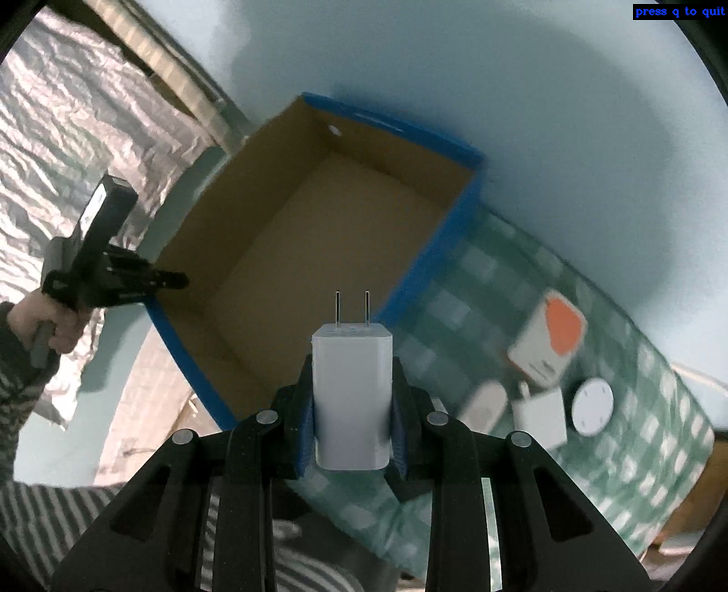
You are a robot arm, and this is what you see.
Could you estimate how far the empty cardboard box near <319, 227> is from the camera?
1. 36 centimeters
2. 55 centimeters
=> 1
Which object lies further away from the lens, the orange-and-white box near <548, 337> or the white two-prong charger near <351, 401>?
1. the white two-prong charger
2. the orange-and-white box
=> 2
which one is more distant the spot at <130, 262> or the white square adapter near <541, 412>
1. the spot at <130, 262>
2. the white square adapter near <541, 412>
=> 1
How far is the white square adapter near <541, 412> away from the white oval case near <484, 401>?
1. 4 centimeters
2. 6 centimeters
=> 2
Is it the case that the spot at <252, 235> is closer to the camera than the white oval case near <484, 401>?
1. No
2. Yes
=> 1
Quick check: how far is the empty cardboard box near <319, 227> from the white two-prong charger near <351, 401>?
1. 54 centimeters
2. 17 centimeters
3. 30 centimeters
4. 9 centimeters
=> 3
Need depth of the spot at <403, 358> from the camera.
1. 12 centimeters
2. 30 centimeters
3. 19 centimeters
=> 2
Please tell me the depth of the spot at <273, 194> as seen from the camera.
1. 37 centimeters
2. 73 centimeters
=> 1
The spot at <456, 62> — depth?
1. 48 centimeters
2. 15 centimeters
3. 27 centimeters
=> 2
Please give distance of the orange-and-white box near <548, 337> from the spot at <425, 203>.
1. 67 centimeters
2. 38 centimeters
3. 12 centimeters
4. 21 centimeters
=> 4
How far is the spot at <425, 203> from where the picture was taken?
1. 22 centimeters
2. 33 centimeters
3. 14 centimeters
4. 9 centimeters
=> 2
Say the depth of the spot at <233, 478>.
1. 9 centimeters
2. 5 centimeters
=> 2
